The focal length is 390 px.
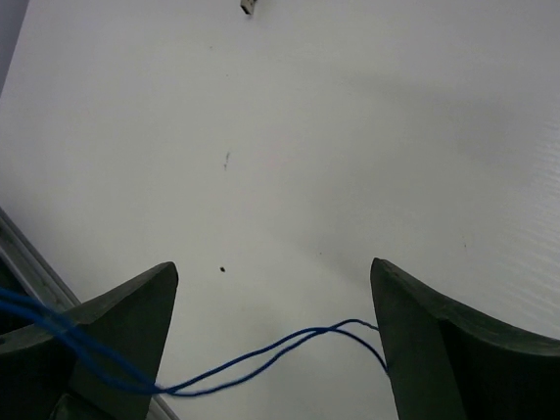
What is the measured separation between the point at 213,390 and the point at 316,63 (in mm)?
233

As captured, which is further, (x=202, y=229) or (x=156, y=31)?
(x=156, y=31)

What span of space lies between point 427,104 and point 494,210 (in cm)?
6.7

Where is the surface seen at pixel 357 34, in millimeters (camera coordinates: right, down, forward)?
(48, -107, 237)

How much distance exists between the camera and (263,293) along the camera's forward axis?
0.255 m

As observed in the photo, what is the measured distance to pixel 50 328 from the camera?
85 mm

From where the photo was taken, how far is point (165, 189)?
321 mm

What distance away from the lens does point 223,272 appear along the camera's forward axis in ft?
0.906

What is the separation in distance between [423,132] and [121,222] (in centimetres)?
26.7

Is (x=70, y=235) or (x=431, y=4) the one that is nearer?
(x=431, y=4)

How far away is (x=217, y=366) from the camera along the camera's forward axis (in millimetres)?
269

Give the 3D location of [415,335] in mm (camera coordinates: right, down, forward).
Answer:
(36, 33, 100)

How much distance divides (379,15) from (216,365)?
251 mm

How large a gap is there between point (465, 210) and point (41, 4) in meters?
0.557

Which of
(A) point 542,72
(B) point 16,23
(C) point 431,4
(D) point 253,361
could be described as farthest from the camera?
(B) point 16,23

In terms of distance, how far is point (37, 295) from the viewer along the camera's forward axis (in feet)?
1.361

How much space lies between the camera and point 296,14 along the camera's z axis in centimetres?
26.6

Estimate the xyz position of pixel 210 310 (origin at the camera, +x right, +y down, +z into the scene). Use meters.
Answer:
(-0.051, 0.073, 0.279)

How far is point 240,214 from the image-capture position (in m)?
0.273

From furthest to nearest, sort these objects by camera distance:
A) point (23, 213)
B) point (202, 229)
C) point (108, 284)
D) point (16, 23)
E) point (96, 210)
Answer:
point (16, 23) → point (23, 213) → point (96, 210) → point (108, 284) → point (202, 229)

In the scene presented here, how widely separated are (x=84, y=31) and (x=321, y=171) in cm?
34.4

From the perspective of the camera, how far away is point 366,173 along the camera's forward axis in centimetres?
22.4
